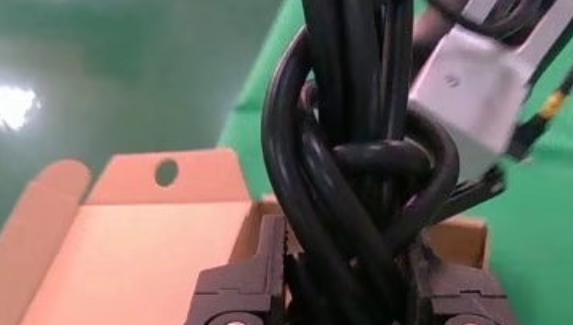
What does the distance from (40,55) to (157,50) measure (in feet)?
0.423

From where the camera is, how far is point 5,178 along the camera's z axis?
658 mm

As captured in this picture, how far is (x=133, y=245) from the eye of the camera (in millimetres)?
574

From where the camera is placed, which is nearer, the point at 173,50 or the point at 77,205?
the point at 77,205

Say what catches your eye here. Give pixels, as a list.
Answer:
- bundled power cord (351, 165)

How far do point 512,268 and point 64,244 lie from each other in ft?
1.210

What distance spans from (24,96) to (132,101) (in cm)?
11.7

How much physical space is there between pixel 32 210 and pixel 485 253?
38.3cm

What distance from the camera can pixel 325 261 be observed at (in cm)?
14.2

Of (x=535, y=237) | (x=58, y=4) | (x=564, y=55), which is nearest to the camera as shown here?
(x=535, y=237)

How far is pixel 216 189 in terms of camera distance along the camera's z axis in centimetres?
59.0

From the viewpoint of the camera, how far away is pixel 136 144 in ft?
2.189

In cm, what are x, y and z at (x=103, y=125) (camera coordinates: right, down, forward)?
(-17.7, -3.4, 68.5)

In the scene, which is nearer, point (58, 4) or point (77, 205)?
point (77, 205)

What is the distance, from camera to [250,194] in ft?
2.015

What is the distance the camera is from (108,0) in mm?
814

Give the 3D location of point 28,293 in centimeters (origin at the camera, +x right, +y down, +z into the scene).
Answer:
(-21.0, 10.7, 56.3)

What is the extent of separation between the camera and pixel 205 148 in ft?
2.165
